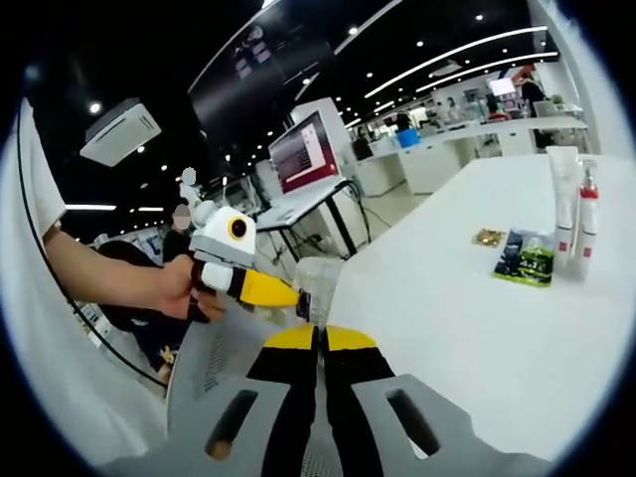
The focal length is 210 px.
what depth is the spot at (x=287, y=158) at
In centimeters, please. Answer in JSON. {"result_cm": 76.2}
From the camera, how far is the broad white table seen at (x=466, y=328), in centimeters? Answer in JSON. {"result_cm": 21.6}
Would you say the red-lit monitor seen at (x=305, y=152) is behind the small gold packet seen at (x=487, y=238), depth-wise, from the camera's view? Answer in JSON. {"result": true}
Find the depth of the spot at (x=386, y=289). In centimeters, please. Answer in JSON. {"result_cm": 38.2}
Guess how far the spot at (x=318, y=134) is from the lens. In centimeters, please. Answer in JSON. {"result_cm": 60.4}
Checking: how far is the spot at (x=378, y=114) from the broad white table seen at (x=466, y=328), in centimeters? Answer in JSON. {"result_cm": 580.2}
how far is the small gold packet seen at (x=487, y=238) from the red-lit monitor seen at (x=305, y=152) in real life
In centimeters, please. Answer in JSON. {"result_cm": 59.8}
What's the additional depth of the spot at (x=378, y=114) compared with the spot at (x=466, y=139), in centimeters? Answer in JSON. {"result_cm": 233.9}
